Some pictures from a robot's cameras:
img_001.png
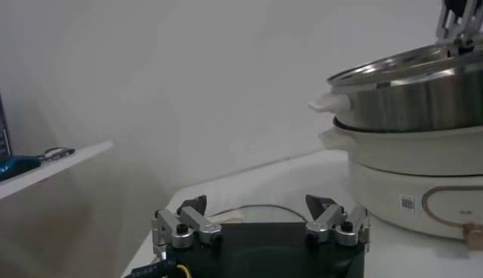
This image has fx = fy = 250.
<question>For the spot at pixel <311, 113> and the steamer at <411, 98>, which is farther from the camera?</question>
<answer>The spot at pixel <311, 113> sits farther back.</answer>
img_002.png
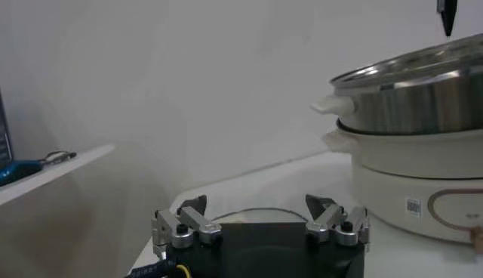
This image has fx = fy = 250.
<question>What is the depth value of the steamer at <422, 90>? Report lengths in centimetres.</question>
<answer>About 25.7 cm.</answer>
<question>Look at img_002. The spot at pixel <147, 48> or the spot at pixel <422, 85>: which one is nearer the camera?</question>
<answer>The closer one is the spot at pixel <422, 85>.</answer>
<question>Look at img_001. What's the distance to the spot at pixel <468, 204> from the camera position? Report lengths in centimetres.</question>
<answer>I'd estimate 26.9 cm.</answer>
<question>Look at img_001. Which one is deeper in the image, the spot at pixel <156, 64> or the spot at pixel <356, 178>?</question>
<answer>The spot at pixel <156, 64>, it's more distant.</answer>
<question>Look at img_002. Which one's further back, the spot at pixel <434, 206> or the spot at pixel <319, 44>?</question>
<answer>The more distant is the spot at pixel <319, 44>.</answer>
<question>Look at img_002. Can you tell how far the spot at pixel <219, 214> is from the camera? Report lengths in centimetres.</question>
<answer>Roughly 56.1 cm from the viewpoint.</answer>
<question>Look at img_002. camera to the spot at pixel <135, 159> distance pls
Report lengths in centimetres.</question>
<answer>Somewhere near 77.4 cm.</answer>
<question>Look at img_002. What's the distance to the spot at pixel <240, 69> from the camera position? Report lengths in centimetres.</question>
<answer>69.4 cm, roughly.</answer>
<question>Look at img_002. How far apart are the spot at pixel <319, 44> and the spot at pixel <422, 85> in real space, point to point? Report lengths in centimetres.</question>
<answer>About 46.0 cm.</answer>
